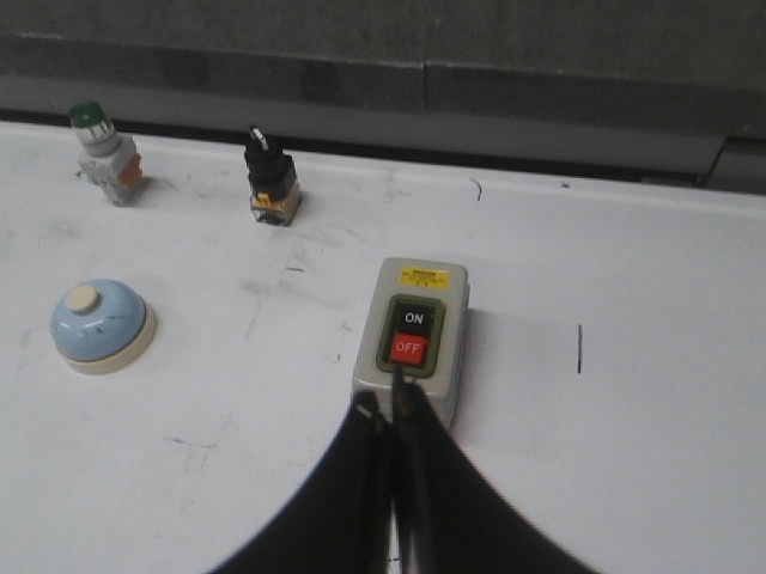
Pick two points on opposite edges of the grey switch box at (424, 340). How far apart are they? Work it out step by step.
Actual size ≈ 5.7 cm
Edges: (364, 331), (462, 347)
Size in the image = √((462 − 364)² + (347 − 331)²) = 99 px
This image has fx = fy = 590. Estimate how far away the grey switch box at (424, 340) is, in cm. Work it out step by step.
Depth = focal length × actual size ÷ size in the image = 590 × 5.7 ÷ 99 = 34.0 cm
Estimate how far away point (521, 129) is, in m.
0.470
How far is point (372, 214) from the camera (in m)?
0.470
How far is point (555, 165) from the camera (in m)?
0.492
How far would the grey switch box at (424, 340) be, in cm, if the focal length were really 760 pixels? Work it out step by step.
Depth = focal length × actual size ÷ size in the image = 760 × 5.7 ÷ 99 = 43.8 cm
